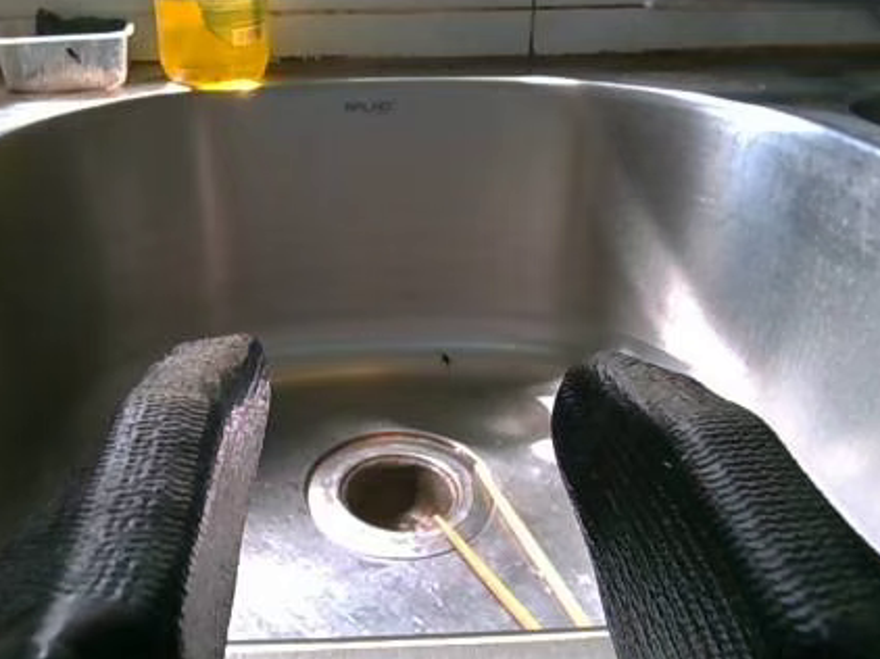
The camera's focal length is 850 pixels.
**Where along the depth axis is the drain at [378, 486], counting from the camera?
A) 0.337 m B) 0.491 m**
B) 0.491 m

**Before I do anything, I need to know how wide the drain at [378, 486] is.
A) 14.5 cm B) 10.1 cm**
B) 10.1 cm

